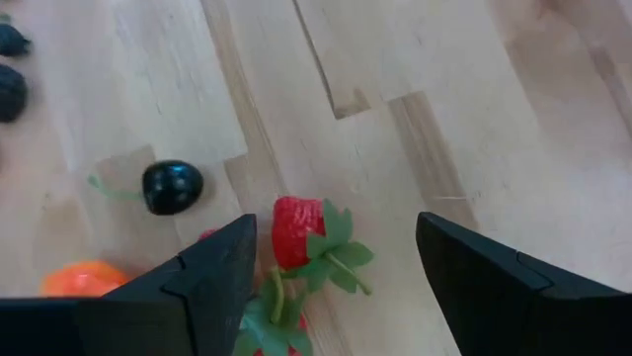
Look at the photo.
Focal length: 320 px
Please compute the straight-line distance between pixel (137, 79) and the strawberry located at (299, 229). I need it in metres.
Roughly 0.111 m in a straight line.
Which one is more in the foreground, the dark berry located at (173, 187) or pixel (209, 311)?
Should be pixel (209, 311).
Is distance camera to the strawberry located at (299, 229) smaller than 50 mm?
No.
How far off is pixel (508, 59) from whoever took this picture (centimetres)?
Roughly 15.4 cm.
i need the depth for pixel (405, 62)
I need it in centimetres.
Around 15.5 cm.
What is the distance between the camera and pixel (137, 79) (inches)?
The depth is 6.2 in.
